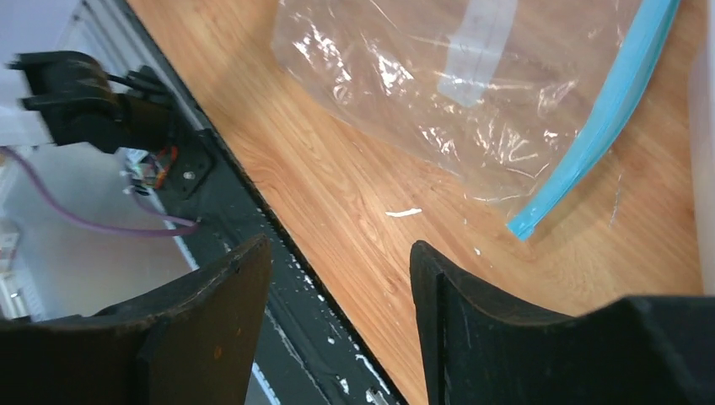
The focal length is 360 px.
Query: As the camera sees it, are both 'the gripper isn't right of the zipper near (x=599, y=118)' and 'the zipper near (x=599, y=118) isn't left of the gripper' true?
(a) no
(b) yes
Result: (b)
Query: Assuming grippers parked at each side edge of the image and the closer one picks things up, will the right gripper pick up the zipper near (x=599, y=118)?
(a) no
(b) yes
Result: (b)
